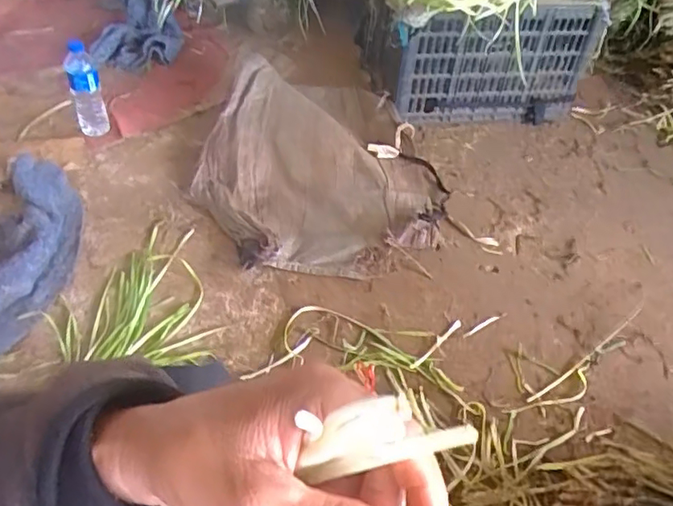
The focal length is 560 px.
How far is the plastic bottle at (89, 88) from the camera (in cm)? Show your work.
Edge pixels: (72, 39), (99, 137)
Physical size: about 21.8 cm
Size in pixels = sqrt((99 - 72)^2 + (137 - 39)^2) = 102 px
Distance = focal length * physical size / size in pixels = 560 * 21.8 / 102 = 119.7 cm
